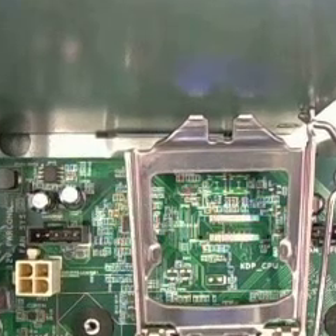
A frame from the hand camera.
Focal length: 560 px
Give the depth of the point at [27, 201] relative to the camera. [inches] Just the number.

6.6

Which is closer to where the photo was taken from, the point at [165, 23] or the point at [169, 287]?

point at [165, 23]

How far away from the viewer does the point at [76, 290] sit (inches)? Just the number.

6.5

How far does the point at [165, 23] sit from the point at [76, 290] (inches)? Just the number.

4.0

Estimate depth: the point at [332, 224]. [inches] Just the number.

6.5

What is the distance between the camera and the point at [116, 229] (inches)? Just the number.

6.5

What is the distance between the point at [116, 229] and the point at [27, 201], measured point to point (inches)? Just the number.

1.1

